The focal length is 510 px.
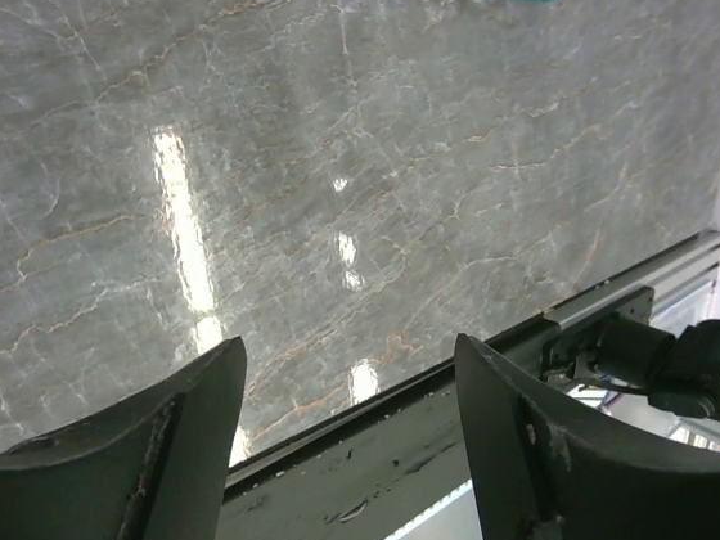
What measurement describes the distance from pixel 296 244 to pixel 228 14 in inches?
4.73

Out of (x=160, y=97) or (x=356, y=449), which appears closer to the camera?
(x=160, y=97)

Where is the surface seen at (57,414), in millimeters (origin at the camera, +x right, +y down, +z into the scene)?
(-144, 69, 233)

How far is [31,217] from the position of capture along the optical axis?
208mm

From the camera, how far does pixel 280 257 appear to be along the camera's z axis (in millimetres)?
285

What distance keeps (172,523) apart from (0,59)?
19.1 centimetres

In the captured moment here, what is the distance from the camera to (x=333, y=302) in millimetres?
316

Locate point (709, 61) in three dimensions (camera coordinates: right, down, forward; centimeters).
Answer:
(36.5, -21.9, 53.2)

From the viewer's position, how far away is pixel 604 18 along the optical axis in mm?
407

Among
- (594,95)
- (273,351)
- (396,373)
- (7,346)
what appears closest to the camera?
(7,346)

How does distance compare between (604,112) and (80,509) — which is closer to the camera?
(80,509)

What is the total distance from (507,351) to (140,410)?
0.396 m

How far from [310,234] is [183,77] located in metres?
0.106

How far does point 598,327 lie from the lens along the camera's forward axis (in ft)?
1.699

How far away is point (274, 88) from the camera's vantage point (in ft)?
0.844

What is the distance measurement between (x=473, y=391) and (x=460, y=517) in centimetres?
40.1

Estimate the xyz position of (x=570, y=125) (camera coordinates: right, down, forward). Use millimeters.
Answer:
(172, -118, 415)

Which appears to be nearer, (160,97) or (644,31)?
(160,97)

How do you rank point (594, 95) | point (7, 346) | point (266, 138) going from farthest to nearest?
1. point (594, 95)
2. point (266, 138)
3. point (7, 346)

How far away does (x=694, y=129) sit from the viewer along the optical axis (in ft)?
1.821

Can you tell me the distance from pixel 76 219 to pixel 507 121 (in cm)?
28.8

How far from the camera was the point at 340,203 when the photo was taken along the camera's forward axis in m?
0.300

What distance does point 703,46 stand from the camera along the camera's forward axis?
0.518 m
